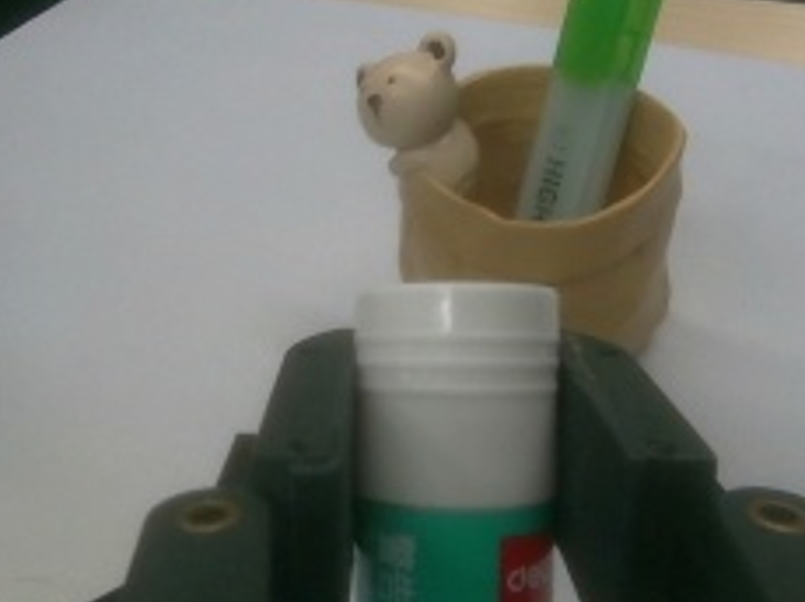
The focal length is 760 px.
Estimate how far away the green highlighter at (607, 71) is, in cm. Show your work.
Real size ≈ 2.3 cm
Opposite edges: (553, 56), (637, 80)
Size in the image = √((637 − 553)² + (80 − 56)²) = 87 px
Distance from the camera = focal length × real size ÷ size in the image = 760 × 2.3 ÷ 87 = 20.1 cm
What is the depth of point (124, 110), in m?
0.424
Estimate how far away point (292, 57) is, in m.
0.429
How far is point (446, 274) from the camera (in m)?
0.219
